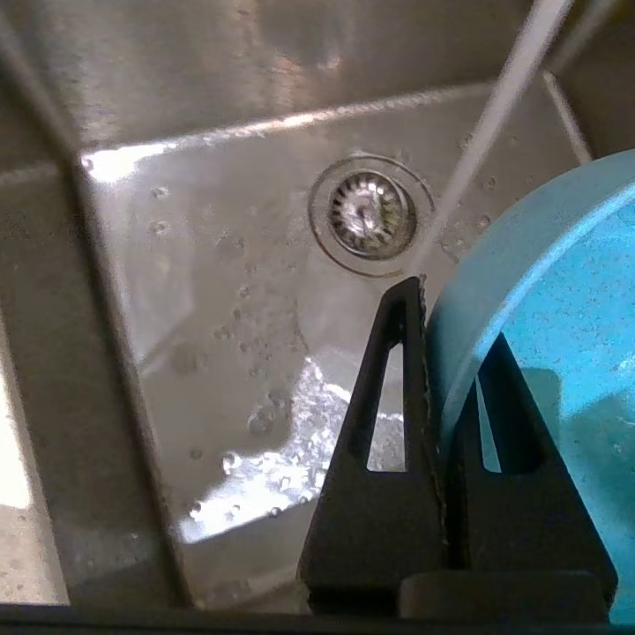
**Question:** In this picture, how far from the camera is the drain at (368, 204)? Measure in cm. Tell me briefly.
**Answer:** It's roughly 51.7 cm from the lens.

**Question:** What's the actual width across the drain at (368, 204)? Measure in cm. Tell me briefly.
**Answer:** Something like 9.8 cm.

